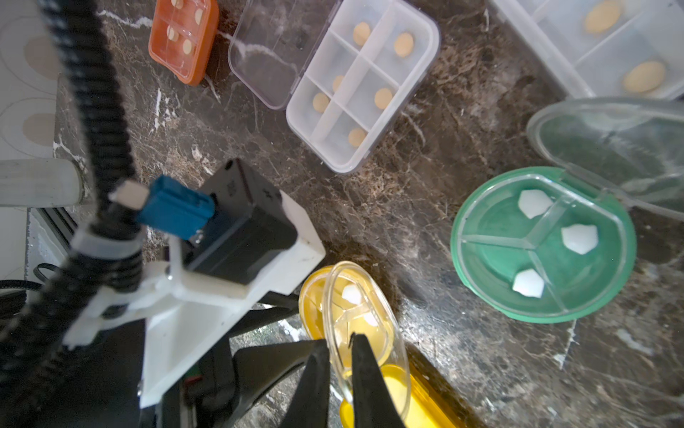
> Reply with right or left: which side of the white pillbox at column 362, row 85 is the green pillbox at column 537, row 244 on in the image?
right
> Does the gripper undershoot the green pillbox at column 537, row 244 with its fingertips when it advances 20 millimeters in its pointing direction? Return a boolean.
true
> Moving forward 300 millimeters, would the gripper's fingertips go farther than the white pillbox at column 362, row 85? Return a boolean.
true
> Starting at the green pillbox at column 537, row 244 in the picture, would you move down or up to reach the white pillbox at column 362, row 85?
up
